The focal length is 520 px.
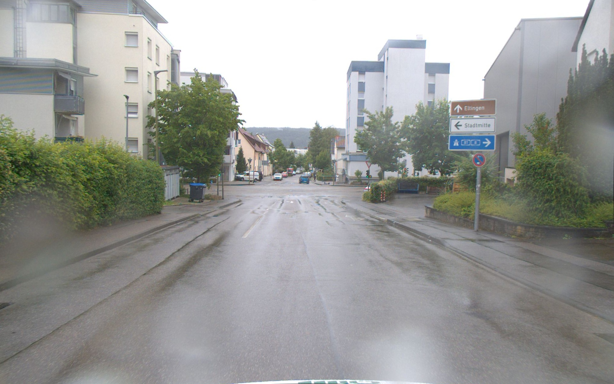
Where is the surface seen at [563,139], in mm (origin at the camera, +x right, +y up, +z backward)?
(7956, 1484, -16313)

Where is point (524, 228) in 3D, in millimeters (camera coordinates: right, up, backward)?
(6036, -1084, -14680)

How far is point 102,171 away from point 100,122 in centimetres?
2935

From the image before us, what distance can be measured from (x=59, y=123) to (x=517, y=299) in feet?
122

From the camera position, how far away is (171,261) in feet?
33.4

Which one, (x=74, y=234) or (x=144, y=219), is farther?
(x=144, y=219)

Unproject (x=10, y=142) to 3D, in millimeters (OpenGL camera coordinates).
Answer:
(-6776, 981, -11590)

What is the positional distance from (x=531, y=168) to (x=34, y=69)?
32.3 m

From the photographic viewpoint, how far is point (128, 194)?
1790 centimetres

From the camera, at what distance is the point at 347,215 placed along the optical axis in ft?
85.0

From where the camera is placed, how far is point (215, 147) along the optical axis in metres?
42.5

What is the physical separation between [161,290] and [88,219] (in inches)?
314

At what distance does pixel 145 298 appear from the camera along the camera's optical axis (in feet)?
23.1

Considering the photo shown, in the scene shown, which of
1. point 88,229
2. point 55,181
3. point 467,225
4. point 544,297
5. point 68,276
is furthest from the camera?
point 467,225

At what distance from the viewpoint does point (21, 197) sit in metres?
11.4

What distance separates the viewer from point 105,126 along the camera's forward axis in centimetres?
4209

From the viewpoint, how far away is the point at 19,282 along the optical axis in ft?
25.2

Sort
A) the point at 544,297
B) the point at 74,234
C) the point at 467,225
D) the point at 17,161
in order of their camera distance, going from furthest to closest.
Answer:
the point at 467,225, the point at 74,234, the point at 17,161, the point at 544,297

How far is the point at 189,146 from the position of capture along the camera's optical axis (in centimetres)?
4258

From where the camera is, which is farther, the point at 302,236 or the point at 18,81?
the point at 18,81

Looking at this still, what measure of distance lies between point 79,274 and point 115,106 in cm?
3623

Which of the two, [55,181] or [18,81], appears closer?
[55,181]

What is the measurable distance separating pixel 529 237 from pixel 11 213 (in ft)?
42.4
